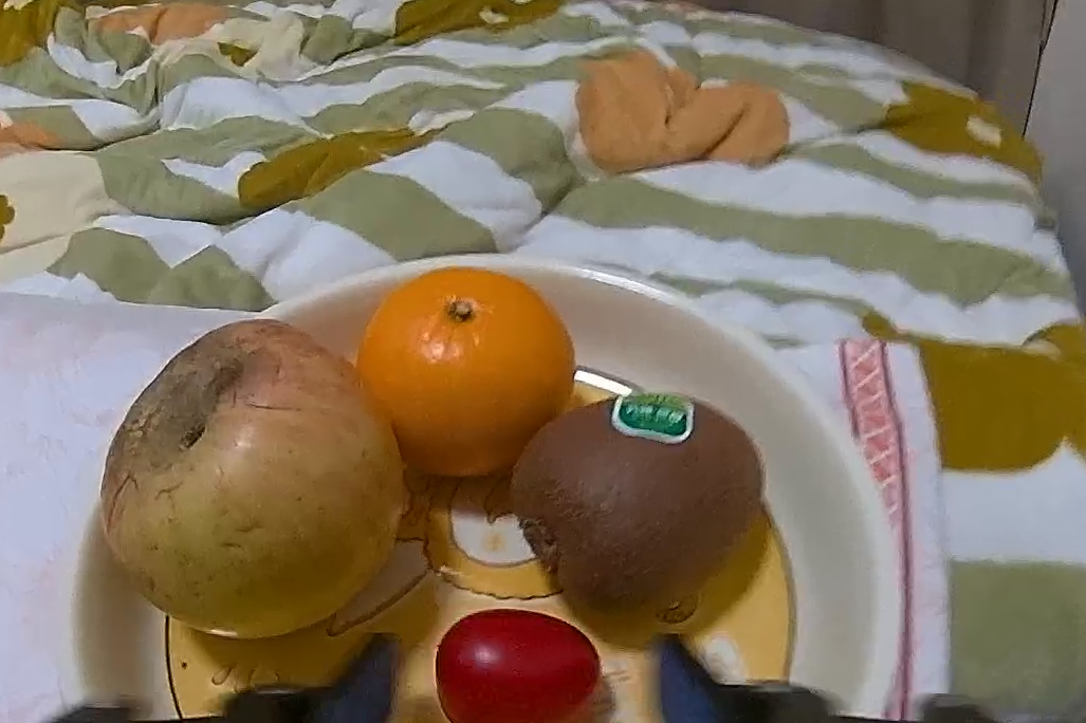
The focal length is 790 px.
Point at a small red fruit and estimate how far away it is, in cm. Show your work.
Location: (517, 674)
Edges: (436, 676), (599, 676)
Size in the image = 599 - 436 = 163 px
Real size ≈ 2.8 cm
Distance from the camera = focal length · real size / size in the image = 790 · 2.8 / 163 = 13.6 cm
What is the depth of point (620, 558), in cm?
17.0
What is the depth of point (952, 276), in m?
0.564
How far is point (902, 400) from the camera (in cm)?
24.9
